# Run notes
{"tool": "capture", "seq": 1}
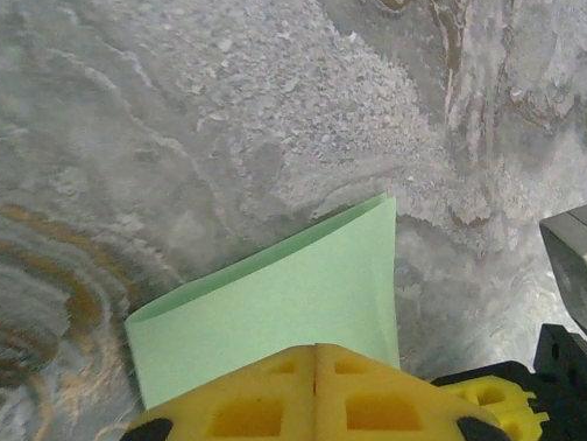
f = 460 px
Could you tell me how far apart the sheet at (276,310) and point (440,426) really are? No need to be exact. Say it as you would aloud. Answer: eight centimetres
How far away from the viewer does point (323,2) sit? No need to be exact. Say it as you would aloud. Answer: thirteen centimetres
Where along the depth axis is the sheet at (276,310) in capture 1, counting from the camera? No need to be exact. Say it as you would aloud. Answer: fourteen centimetres
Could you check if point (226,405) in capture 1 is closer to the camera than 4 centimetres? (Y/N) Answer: N
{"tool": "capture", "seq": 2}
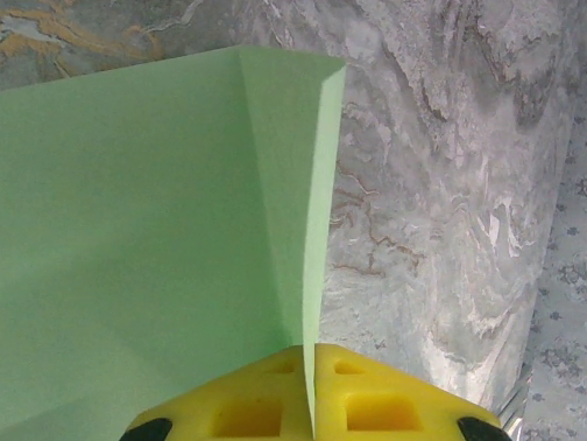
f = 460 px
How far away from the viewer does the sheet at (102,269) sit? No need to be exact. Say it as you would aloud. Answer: eleven centimetres
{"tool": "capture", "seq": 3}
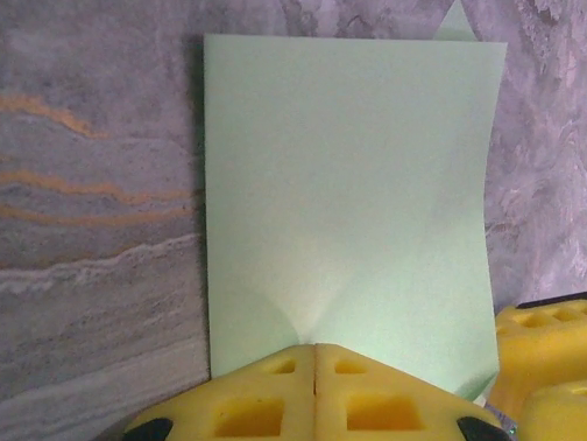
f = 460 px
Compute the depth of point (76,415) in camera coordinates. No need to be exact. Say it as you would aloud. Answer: six centimetres
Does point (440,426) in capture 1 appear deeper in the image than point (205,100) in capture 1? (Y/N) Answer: N
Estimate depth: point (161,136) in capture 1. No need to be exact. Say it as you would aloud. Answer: ten centimetres
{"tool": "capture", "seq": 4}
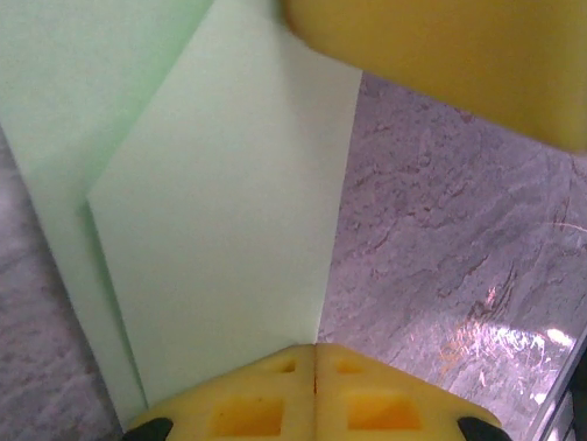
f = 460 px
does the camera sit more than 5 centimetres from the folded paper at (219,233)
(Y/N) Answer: Y
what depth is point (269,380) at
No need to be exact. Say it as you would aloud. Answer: eight centimetres
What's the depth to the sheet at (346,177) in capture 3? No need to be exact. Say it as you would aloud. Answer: nine centimetres
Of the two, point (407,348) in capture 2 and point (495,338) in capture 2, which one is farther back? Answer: point (495,338) in capture 2
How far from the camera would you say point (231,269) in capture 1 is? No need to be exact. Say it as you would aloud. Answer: twelve centimetres
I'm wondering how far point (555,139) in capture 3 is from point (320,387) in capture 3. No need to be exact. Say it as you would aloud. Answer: seventeen centimetres
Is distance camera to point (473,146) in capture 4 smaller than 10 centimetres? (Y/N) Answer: N
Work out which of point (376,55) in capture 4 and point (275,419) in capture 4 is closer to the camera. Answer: point (376,55) in capture 4
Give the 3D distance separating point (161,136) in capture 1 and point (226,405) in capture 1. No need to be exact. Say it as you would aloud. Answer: six centimetres
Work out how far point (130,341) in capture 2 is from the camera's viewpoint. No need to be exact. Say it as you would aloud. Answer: twelve centimetres
